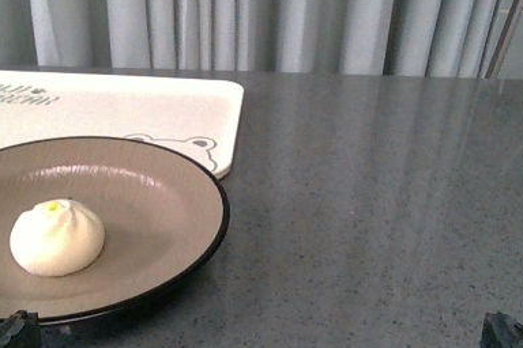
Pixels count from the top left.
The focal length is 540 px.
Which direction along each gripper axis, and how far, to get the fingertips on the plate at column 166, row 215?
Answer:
left by 3.7 centimeters / down by 13.2 centimeters / forward by 25.9 centimeters
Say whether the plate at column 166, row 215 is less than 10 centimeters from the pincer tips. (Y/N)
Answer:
N
